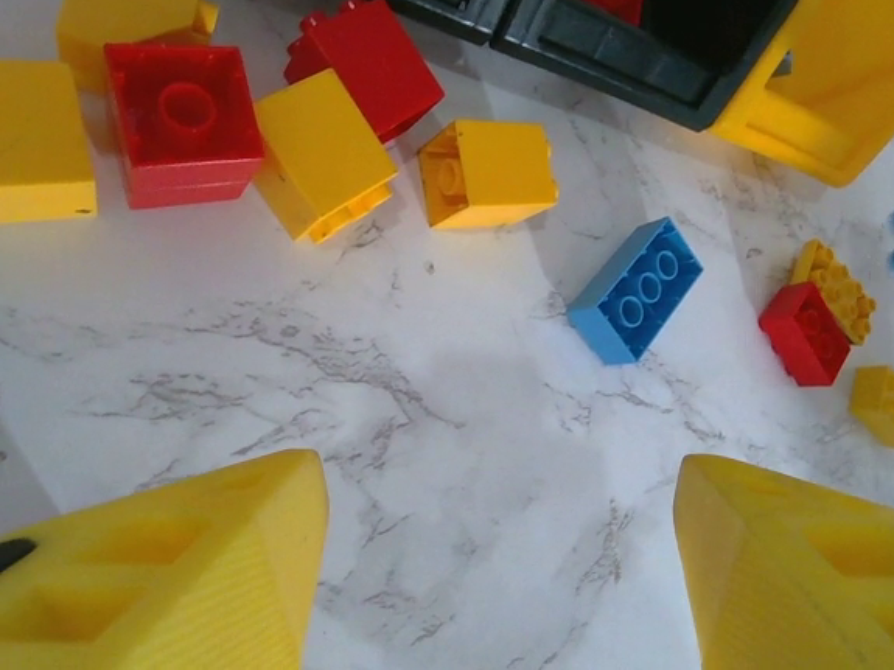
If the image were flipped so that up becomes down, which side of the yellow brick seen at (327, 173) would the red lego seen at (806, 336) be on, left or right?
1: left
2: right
2
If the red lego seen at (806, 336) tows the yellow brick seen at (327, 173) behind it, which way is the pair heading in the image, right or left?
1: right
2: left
1
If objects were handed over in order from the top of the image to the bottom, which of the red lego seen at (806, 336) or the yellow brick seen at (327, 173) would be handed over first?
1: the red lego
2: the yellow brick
2
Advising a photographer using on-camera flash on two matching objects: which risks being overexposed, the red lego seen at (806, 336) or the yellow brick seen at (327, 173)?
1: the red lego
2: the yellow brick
2
